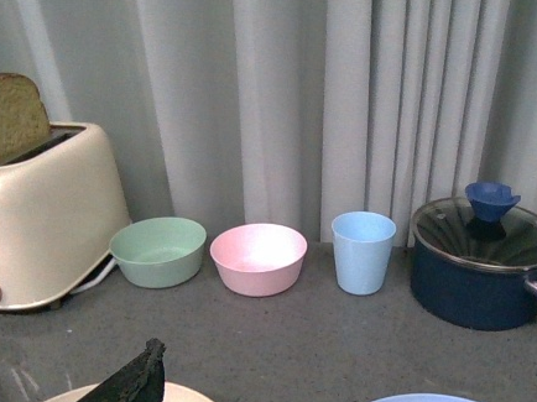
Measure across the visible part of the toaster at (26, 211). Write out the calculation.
Real size ≈ 15.7 cm
Edges: (10, 161), (55, 301)
Size in pixels = sqrt((55 - 10)^2 + (301 - 161)^2) = 147 px
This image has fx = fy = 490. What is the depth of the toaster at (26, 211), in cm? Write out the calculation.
Distance from the camera = focal length * real size / size in pixels = 490 * 15.7 / 147 = 52.3 cm
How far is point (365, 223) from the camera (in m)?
0.611
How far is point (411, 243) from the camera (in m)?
0.682
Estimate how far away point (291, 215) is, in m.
0.691
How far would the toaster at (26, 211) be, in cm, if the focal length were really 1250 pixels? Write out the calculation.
Distance from the camera = focal length * real size / size in pixels = 1250 * 15.7 / 147 = 133.5 cm
